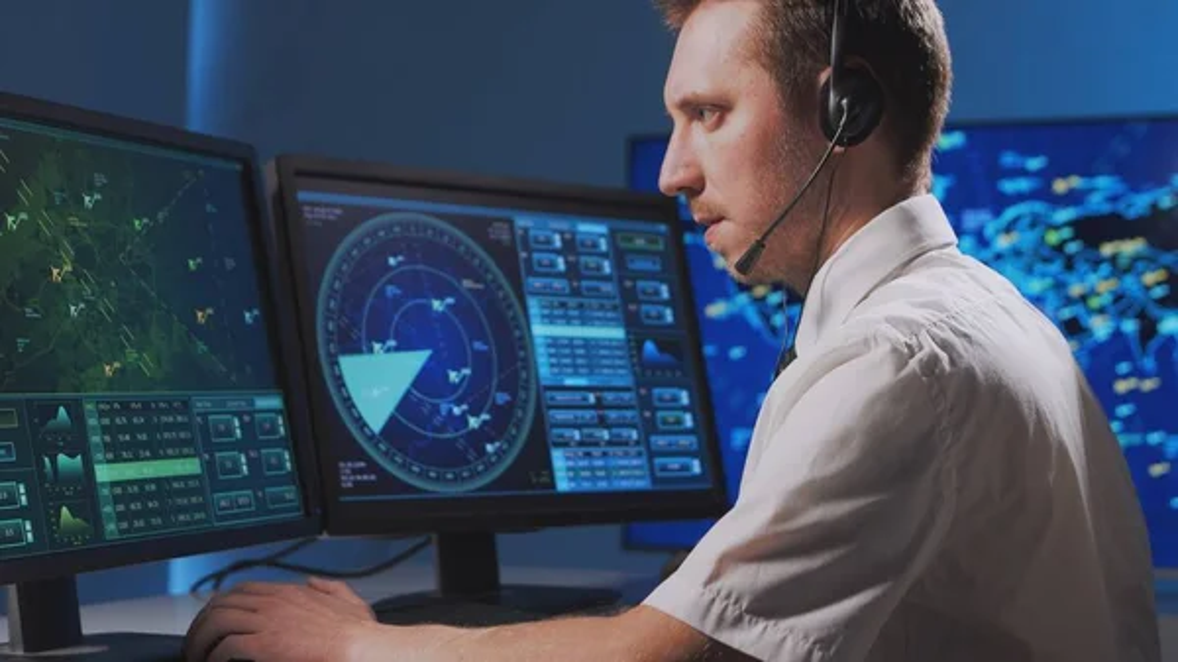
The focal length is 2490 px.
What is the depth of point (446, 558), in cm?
229.1
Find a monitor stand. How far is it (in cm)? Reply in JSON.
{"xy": [485, 590], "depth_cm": 229.4}
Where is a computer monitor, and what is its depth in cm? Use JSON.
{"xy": [497, 358], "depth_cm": 227.5}
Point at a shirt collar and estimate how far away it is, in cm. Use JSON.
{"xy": [870, 262], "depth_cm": 184.1}
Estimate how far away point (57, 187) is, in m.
1.94
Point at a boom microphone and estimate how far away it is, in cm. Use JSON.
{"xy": [790, 207], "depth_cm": 187.6}
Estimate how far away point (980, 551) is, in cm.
169.0
